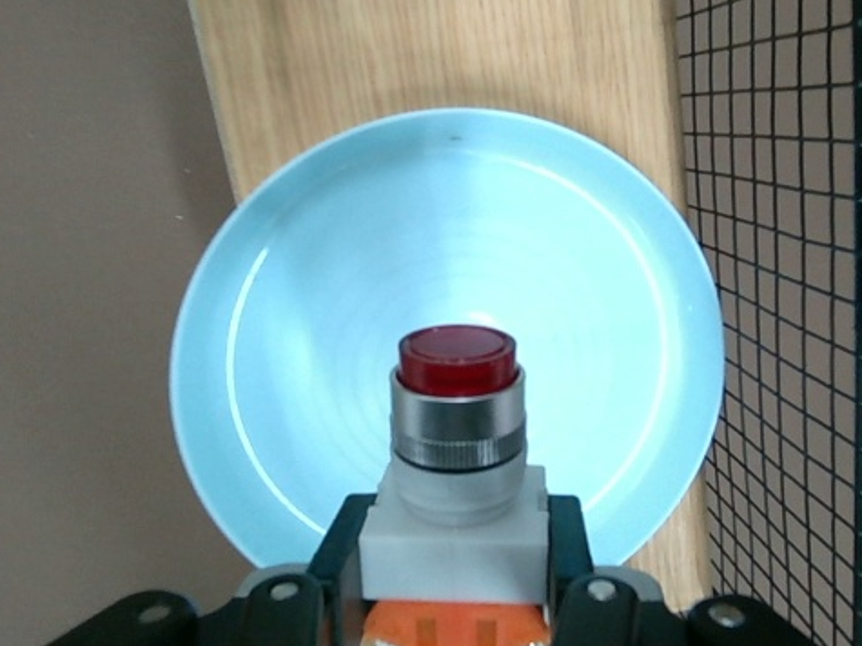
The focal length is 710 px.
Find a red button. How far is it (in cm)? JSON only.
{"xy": [449, 360], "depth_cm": 13.0}
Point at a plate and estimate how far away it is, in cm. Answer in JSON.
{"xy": [449, 215], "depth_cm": 23.7}
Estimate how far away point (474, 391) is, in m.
0.131
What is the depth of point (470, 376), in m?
0.130
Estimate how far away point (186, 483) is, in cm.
41.0
